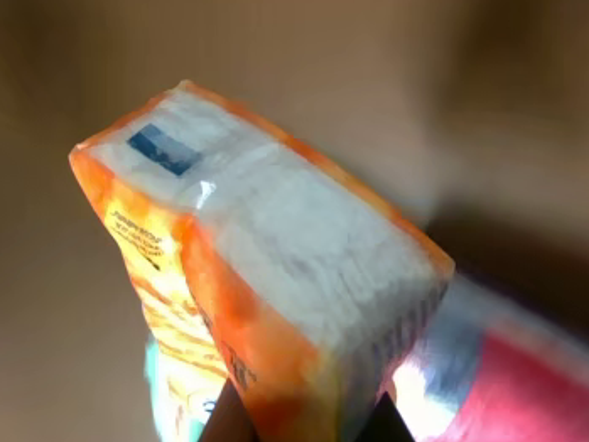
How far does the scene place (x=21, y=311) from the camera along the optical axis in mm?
300

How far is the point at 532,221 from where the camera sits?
177 mm

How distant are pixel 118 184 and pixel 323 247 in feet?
0.11

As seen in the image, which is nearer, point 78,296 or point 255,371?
point 255,371

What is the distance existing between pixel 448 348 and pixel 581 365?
1.39 inches

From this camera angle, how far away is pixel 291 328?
6.5 cm

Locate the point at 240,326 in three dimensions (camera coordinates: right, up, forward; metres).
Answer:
(-0.007, -0.013, 0.068)

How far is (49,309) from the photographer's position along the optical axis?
11.40 inches

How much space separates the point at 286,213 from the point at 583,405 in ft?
0.37

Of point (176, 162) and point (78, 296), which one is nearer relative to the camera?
point (176, 162)

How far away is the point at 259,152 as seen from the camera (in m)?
0.08

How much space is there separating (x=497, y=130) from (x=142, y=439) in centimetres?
22.8

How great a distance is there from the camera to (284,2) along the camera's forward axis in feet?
0.63

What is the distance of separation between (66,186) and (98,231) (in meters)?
0.03

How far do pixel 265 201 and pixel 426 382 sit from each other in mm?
97

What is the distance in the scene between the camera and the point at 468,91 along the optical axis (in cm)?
17.5

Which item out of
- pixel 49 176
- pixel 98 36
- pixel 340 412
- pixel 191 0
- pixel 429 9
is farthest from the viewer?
pixel 49 176

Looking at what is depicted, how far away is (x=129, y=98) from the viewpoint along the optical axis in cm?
23.2

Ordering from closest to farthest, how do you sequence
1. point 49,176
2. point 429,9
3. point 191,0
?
point 429,9
point 191,0
point 49,176

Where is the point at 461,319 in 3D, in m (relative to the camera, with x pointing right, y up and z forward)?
(0.047, -0.028, 0.155)

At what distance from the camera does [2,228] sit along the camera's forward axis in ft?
0.95

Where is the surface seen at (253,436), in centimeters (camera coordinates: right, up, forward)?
(-0.5, -2.7, 7.0)

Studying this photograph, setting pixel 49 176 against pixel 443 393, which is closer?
pixel 443 393
